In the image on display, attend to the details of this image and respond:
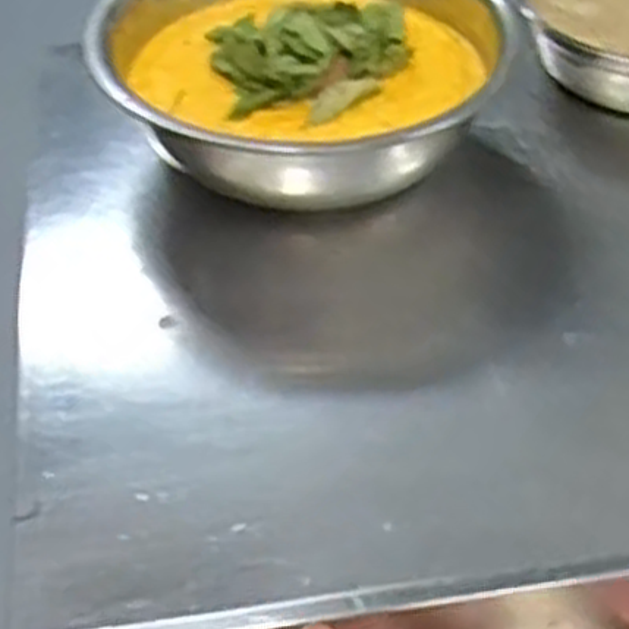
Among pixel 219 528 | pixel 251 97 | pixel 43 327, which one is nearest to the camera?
pixel 219 528

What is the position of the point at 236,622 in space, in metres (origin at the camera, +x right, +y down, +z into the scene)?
(-0.037, 0.148, 0.531)

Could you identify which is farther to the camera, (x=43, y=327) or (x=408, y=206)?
(x=408, y=206)

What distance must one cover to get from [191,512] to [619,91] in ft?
1.822

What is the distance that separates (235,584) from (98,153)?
441 mm

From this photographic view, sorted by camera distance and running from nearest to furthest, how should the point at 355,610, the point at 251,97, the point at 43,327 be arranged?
the point at 355,610
the point at 43,327
the point at 251,97

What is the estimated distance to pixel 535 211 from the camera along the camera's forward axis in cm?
91.0

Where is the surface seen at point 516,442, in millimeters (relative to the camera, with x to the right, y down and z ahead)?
(126, 80, 682)

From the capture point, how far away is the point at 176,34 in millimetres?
949

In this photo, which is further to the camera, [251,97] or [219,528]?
[251,97]

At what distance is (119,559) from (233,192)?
1.070ft

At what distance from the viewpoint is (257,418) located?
711 mm

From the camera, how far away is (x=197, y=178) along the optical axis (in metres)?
0.868

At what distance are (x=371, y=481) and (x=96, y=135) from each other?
0.439 meters

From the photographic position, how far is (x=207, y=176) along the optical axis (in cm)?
86.0

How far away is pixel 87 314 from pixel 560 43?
1.579ft

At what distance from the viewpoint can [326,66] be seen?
873mm

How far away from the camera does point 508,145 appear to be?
0.935 metres

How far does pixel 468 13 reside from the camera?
0.995 m

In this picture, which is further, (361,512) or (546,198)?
(546,198)

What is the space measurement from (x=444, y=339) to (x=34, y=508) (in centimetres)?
34.8

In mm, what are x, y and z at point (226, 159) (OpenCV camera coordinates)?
(-67, -119, 847)

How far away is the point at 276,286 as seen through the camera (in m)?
0.862
